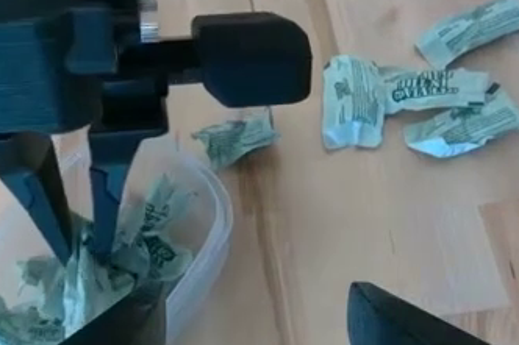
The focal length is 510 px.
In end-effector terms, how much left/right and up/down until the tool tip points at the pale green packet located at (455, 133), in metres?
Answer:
0.106 to the right, then 0.010 up
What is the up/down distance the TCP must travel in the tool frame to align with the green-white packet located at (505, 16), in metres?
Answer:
0.064 up
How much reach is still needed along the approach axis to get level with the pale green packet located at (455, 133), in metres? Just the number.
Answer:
0.145
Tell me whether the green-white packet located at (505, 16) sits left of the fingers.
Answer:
Nope
